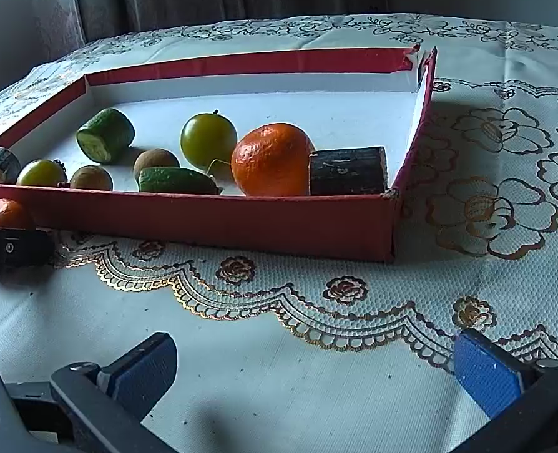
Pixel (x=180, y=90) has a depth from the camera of 39.2 cm.
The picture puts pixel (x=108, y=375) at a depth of 9.7 cm.
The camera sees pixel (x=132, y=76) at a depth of 40.4 cm.
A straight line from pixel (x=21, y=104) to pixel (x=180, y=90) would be 28.6 cm long.
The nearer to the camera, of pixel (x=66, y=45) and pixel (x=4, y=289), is pixel (x=4, y=289).
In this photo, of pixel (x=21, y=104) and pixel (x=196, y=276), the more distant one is pixel (x=21, y=104).
